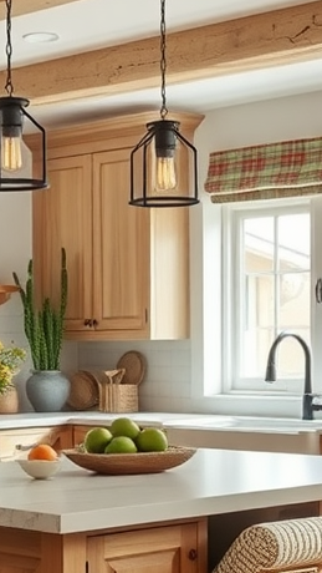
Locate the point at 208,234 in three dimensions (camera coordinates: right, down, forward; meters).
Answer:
(0.26, -0.28, 7.78)

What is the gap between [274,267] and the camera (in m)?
7.61

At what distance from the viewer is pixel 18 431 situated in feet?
23.8

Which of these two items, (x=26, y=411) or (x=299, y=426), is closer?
(x=299, y=426)

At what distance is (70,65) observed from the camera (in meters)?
6.56

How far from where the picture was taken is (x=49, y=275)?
26.6 ft

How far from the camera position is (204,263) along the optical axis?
774 cm

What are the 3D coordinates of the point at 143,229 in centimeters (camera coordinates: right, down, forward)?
(-10, -31, 760)

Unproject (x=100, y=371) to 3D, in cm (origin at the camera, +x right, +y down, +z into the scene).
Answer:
(-36, 51, 826)

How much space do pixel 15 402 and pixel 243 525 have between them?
150 inches

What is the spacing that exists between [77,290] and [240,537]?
426 cm

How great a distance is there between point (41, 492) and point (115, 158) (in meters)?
4.12

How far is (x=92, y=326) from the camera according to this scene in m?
7.86

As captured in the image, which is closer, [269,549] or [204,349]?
[269,549]

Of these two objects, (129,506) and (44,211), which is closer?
(129,506)

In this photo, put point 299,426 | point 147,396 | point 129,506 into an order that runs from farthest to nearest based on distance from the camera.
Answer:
point 147,396, point 299,426, point 129,506

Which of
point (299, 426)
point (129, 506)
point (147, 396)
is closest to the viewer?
point (129, 506)

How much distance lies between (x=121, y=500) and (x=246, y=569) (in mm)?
413

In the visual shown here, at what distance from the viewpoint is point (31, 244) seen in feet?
26.9

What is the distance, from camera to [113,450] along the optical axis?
14.1 feet

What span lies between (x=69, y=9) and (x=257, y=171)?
2082 mm

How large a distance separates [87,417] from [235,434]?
3.33 ft

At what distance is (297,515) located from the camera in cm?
430
